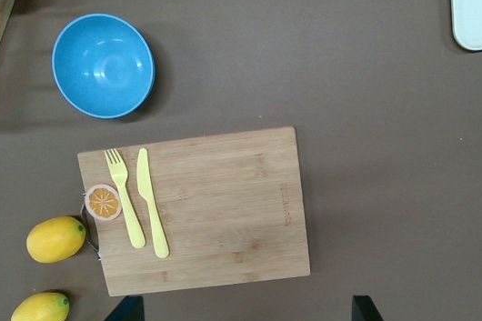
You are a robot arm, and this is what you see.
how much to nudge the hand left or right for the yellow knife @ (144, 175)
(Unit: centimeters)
Close to 18.3 centimeters left.

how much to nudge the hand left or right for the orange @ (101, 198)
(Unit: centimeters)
Close to 25.0 centimeters left.

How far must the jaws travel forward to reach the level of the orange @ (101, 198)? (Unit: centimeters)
Approx. 37.3 centimeters.

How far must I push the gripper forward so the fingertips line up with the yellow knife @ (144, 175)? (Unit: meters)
Estimated 0.371 meters.

